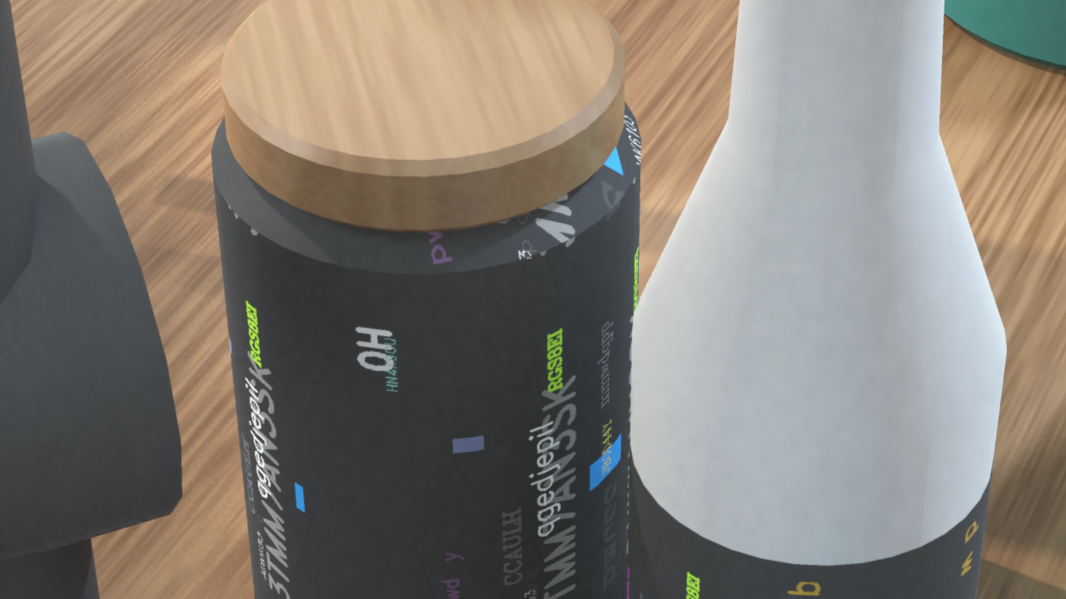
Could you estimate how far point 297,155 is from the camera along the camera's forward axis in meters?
0.455

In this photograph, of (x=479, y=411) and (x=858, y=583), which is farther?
(x=479, y=411)

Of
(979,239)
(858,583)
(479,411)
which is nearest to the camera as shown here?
(858,583)

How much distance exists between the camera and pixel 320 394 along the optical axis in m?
0.481

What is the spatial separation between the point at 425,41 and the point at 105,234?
9.5 centimetres

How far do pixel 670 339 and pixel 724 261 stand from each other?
0.018 m

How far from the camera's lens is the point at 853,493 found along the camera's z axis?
1.364 feet

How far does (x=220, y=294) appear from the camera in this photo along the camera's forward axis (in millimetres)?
672

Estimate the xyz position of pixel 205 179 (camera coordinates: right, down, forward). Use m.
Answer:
(-0.086, -0.032, 0.711)

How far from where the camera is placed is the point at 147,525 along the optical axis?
0.604 metres

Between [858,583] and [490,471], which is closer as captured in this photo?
[858,583]

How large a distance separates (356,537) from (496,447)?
34mm

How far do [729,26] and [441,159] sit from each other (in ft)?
1.086

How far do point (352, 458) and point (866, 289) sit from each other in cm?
12.2

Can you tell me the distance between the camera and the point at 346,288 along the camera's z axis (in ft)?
1.520

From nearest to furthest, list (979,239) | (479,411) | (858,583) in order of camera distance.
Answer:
(858,583) → (479,411) → (979,239)

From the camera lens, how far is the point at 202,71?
0.753m

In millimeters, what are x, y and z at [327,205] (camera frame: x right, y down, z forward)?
(-35, -16, 458)

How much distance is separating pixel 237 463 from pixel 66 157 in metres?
0.213

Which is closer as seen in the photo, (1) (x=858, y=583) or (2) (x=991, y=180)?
(1) (x=858, y=583)

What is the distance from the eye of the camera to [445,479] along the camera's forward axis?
48.7 cm

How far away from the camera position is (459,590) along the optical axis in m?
0.504

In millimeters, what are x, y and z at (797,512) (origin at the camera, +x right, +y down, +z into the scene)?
(41, 33, 418)
